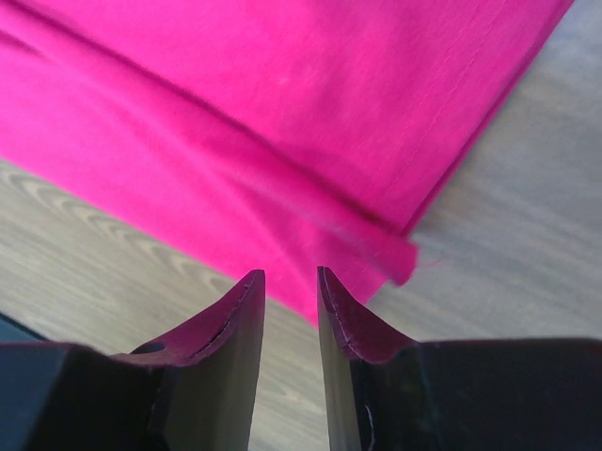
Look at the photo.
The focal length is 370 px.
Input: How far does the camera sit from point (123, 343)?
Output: 12.2 in
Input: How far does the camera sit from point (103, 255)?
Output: 9.9 in
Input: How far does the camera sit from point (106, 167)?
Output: 8.1 in
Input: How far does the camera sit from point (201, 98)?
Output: 6.4 in
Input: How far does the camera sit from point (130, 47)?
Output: 6.3 in
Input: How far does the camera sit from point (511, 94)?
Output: 4.9 in
